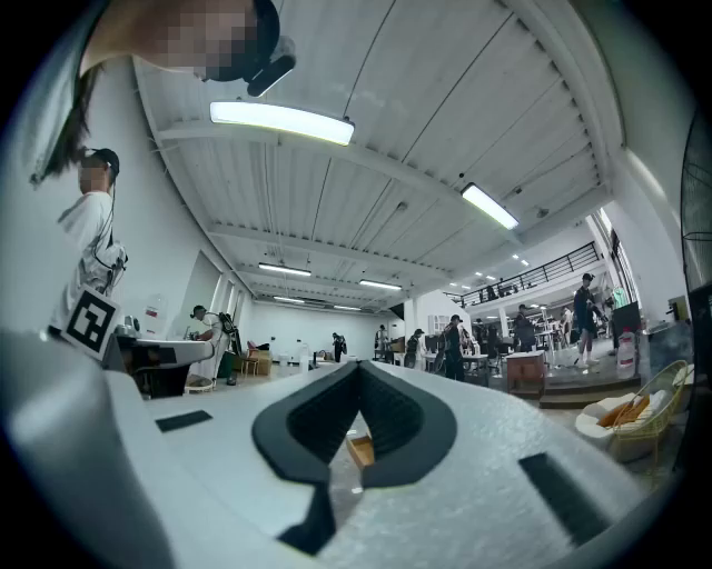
What distance is the point at 463,223 from the camera at? Round it. -> 2.4 metres
Relative to the camera, is the point at 304,235 nearer than the point at 326,337? -> yep
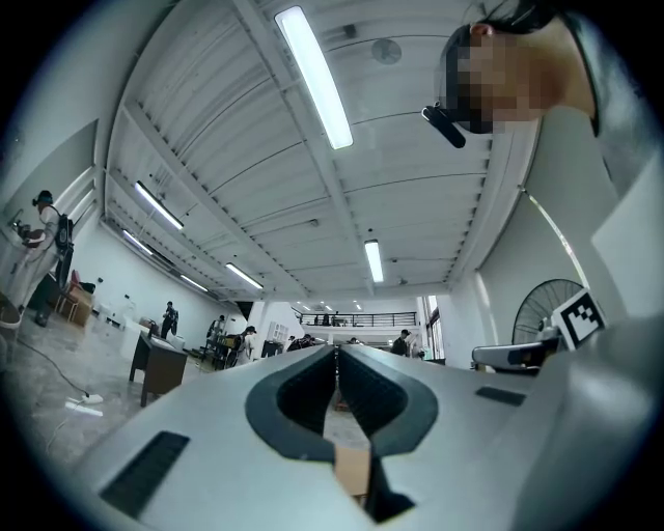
What distance is the point at 381,213 from the camera at? Round it. -> 2.0 metres
